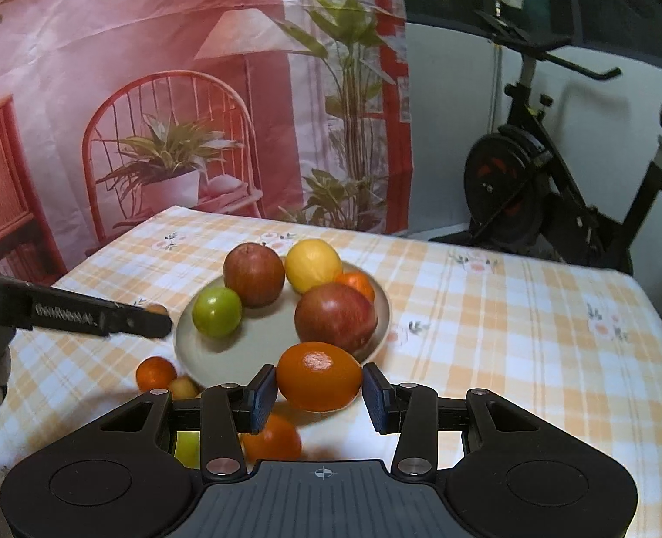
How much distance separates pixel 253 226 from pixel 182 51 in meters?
0.455

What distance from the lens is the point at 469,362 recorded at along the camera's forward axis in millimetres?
246

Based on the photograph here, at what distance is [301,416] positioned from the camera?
217mm

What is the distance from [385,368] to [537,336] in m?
0.155

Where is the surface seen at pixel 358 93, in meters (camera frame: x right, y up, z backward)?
(0.079, 0.486, -0.800)

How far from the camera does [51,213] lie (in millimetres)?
519

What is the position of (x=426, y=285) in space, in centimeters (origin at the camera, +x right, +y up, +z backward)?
(10.4, -1.8, -34.4)

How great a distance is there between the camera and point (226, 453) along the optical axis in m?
0.058

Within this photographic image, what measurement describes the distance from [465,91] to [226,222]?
1.279 m

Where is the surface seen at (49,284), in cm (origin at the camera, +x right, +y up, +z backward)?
(-67.9, -2.1, -56.4)

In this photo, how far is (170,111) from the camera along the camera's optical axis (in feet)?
1.934

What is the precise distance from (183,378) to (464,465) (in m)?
0.228

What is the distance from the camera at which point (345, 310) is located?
23.1 centimetres

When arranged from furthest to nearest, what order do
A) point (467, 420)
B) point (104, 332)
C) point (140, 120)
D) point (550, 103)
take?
point (550, 103) > point (140, 120) > point (104, 332) > point (467, 420)

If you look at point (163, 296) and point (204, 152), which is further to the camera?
point (204, 152)

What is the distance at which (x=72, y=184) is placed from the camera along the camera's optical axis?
1.732 ft

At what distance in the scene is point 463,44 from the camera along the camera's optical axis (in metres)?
1.109

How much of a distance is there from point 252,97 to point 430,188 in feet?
3.199

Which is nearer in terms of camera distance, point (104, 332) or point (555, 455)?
point (555, 455)

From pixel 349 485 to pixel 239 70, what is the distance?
2.588 feet

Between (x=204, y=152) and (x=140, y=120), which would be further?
(x=204, y=152)

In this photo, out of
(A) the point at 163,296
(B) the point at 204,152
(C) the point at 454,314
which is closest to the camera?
(C) the point at 454,314

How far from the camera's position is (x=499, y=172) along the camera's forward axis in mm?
1123
